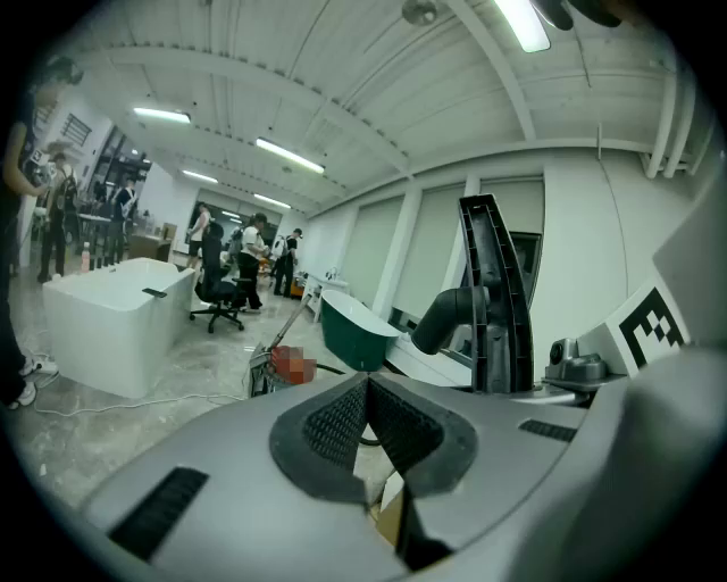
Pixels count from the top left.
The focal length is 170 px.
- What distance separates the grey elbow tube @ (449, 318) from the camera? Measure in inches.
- 6.1 in
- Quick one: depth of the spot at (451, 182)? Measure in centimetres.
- 193.8 cm
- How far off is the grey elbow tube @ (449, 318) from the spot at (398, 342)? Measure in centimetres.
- 195.3 cm
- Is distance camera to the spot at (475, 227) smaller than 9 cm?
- no
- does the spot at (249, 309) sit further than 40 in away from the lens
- yes
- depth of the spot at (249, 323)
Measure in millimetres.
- 1985 mm
